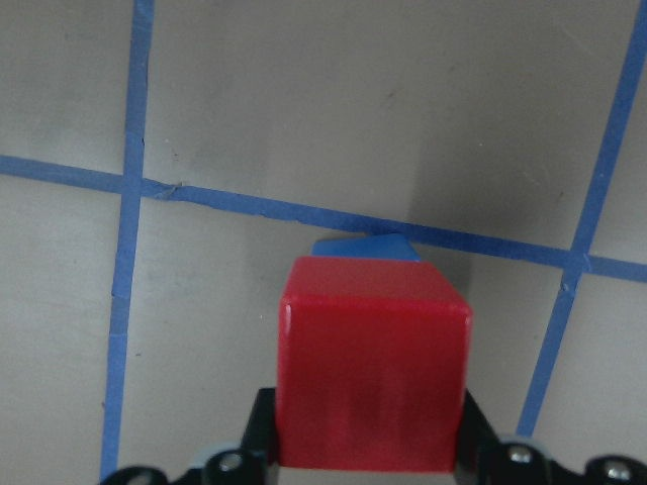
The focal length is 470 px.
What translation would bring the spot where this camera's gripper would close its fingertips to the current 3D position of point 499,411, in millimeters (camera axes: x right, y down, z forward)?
(88, 40, 110)

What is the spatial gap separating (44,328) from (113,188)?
0.302 ft

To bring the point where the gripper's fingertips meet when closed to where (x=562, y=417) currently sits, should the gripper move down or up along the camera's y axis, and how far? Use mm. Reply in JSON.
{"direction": "down", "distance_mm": 44}

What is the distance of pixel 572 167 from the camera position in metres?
0.238

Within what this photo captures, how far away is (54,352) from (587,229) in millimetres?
301

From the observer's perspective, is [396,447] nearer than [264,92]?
Yes

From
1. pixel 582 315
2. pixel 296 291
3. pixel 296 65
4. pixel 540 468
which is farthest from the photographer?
pixel 582 315

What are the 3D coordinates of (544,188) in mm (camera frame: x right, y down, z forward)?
(111, -26, 241)

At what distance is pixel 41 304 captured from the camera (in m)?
0.258

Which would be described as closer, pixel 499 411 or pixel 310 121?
pixel 310 121

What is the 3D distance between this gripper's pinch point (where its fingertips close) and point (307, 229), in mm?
111

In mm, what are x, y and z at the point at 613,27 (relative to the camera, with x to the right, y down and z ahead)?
(136, -102, 223)

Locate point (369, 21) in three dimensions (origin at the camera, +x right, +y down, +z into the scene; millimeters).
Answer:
(19, -104, 224)

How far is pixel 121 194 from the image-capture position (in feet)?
0.800

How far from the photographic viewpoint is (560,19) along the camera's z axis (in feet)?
0.731

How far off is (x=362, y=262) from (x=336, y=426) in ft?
0.190

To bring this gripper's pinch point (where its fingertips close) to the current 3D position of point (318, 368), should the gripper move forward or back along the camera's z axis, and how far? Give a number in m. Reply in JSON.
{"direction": "back", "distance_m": 0.036}

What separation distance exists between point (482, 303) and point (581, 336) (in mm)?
60

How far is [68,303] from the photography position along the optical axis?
258 millimetres

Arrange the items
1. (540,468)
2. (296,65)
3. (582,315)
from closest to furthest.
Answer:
(540,468), (296,65), (582,315)

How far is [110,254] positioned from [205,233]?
5.3 cm

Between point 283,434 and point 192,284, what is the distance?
0.477ft

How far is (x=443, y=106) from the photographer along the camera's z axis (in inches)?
9.14

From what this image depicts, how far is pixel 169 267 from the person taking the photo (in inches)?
9.94

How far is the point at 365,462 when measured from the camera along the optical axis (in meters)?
0.127

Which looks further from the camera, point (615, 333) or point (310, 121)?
point (615, 333)

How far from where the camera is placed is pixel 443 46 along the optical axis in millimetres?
226
